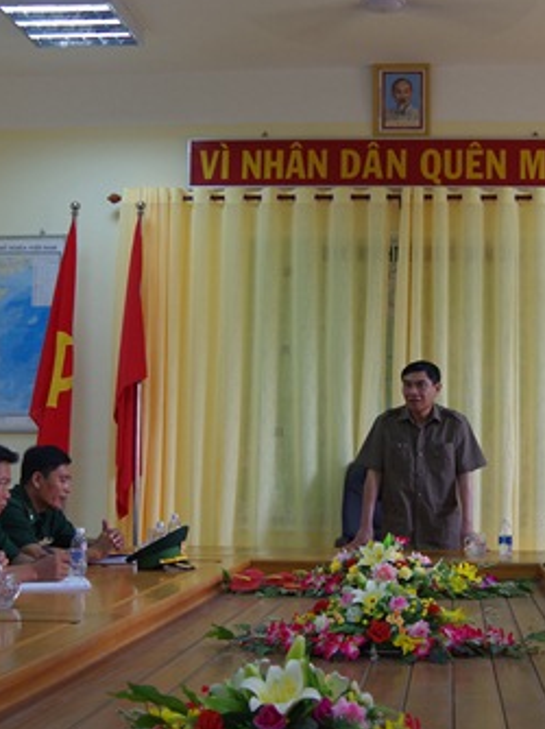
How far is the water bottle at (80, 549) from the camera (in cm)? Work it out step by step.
Endpoints: (78, 527), (78, 577)
Real size ≈ 17.8 cm
Size in the image = 577 − 527 = 50 px
Focal length ≈ 1050 px
Distance = focal length × real size / size in the image = 1050 × 17.8 / 50 = 373.8 cm
